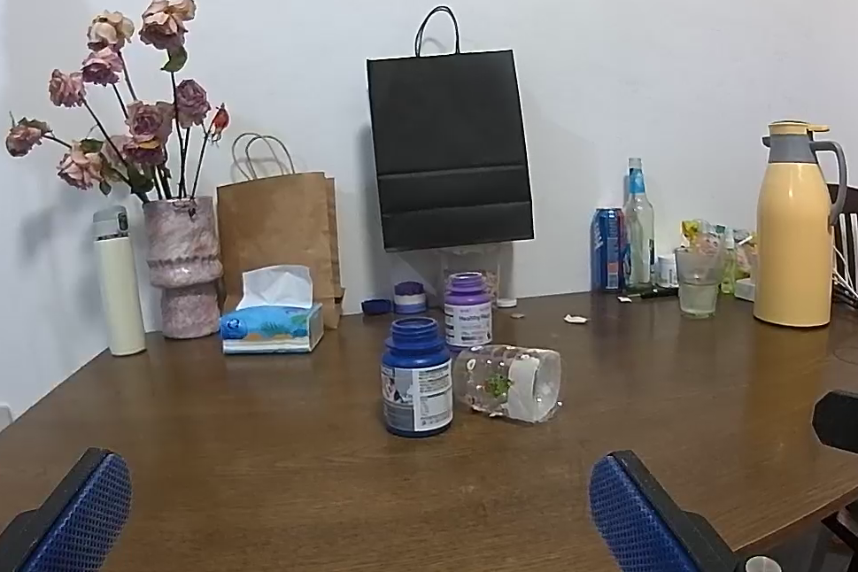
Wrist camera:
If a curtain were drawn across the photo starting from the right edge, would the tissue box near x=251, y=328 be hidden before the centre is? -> no
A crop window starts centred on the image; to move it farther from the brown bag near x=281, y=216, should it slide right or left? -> right
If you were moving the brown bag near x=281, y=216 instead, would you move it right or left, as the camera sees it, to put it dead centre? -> right
